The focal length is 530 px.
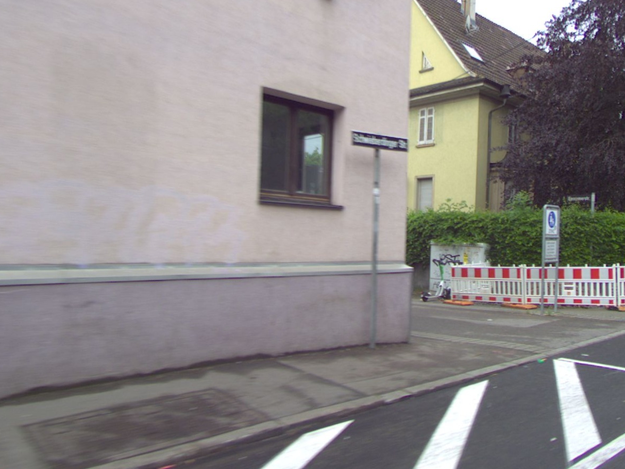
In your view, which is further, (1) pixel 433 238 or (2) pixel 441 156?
(2) pixel 441 156

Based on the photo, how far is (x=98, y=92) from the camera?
5.25 meters

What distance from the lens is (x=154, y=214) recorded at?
18.5 ft

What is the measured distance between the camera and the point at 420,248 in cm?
1817

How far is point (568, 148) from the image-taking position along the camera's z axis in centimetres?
1659

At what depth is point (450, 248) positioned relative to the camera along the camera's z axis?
1699cm

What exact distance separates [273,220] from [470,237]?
448 inches

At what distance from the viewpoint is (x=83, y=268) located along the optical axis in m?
5.13

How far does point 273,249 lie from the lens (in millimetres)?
6628

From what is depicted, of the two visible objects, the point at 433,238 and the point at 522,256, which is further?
the point at 433,238

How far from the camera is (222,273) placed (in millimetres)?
5975

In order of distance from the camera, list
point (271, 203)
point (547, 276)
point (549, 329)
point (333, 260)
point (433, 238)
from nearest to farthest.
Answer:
point (271, 203) < point (333, 260) < point (549, 329) < point (547, 276) < point (433, 238)

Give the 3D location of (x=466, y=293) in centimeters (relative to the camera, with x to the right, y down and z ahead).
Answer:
(430, 159, 1456)

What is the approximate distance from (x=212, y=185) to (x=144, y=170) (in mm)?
797

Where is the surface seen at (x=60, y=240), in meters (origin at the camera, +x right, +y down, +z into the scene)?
(-2.37, 0.05, 5.03)

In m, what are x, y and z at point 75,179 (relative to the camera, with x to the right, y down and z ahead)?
(-2.27, -0.51, 5.13)

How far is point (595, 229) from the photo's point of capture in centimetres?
1496

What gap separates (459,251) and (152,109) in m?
13.0

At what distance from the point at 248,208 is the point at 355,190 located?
180cm

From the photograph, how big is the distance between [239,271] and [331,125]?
8.53 feet

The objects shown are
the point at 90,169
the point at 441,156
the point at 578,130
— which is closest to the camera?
the point at 90,169

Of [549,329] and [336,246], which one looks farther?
[549,329]

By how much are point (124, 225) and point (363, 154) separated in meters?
3.57
